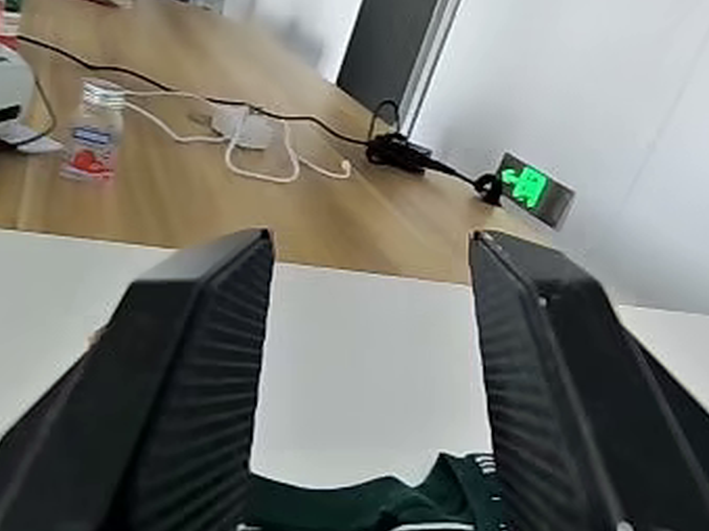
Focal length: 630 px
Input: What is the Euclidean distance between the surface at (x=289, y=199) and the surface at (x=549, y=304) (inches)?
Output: Estimated: 22.8 inches.
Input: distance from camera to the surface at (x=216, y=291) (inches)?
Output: Somewhere near 2.9 inches.
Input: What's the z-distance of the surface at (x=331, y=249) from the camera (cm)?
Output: Roughly 56.7 centimetres from the viewpoint.
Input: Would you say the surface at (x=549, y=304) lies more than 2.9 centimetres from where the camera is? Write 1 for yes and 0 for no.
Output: 1
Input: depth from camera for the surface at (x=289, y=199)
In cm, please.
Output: 63.6 centimetres, roughly.
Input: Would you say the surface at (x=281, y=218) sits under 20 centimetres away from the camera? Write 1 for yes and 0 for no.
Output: 0
